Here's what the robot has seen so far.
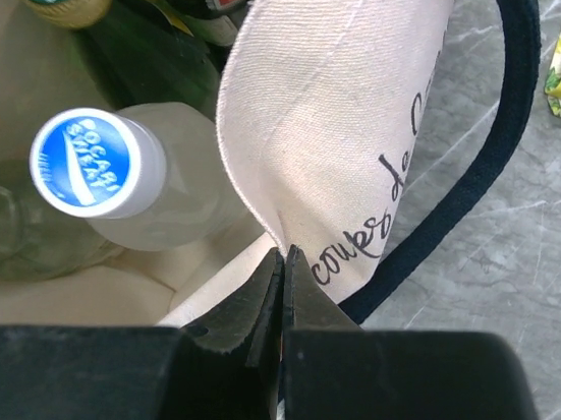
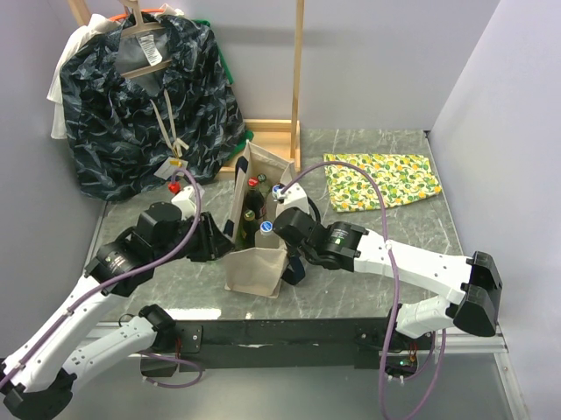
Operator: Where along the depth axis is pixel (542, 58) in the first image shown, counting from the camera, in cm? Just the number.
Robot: 30.8
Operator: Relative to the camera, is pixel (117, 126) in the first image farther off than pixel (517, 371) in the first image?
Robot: yes
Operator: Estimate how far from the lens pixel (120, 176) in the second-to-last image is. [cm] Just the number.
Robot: 11.0
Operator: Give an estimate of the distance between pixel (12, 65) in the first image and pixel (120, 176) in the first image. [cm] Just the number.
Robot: 12.5
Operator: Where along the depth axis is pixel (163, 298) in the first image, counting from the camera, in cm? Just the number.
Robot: 30.6
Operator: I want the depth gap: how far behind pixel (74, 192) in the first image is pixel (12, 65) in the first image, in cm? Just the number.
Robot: 7.7
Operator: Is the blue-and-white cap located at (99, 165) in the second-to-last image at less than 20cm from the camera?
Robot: yes
